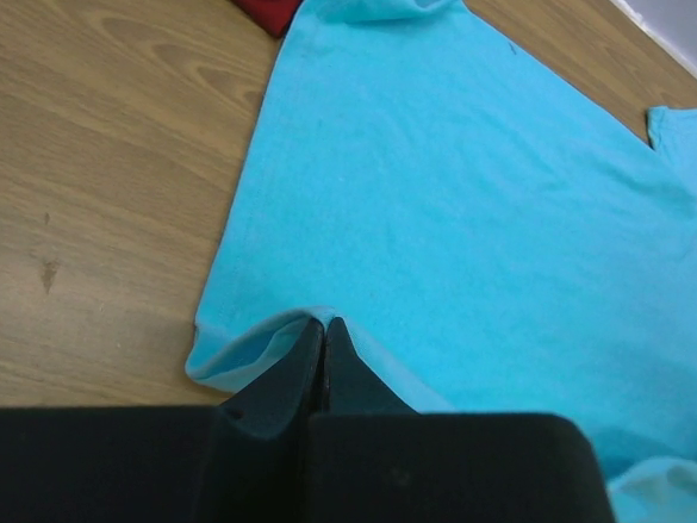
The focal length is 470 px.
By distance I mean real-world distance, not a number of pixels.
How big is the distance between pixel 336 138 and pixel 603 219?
0.249 m

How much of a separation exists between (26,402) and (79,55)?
0.163m

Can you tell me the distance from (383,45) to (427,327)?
0.625ft

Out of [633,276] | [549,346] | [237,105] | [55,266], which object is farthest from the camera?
[633,276]

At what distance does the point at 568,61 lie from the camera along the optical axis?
0.421 meters

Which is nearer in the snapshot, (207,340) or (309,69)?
(207,340)

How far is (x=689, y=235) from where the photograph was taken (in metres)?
0.453

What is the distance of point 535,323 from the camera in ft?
1.078

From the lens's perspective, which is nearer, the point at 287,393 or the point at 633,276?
the point at 287,393

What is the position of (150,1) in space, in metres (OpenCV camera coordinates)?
(-0.106, -0.139, 0.249)

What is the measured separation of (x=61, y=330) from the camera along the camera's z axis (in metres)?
0.198

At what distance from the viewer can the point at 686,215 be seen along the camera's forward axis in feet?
1.499

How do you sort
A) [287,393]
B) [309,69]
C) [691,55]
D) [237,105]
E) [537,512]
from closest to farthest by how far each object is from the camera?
[537,512]
[287,393]
[237,105]
[309,69]
[691,55]

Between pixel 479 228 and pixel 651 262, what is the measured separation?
0.659 feet

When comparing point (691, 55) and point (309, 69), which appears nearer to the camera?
point (309, 69)

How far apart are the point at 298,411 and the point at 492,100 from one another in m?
0.340

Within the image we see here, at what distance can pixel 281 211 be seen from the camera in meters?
0.257

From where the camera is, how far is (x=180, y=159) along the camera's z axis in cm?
23.8

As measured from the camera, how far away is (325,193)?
0.273 meters

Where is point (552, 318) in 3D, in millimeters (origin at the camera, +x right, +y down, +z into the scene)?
(148, 42, 338)

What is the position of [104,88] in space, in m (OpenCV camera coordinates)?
(-0.120, -0.085, 0.228)

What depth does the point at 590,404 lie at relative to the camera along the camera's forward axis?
337mm

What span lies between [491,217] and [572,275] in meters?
0.087
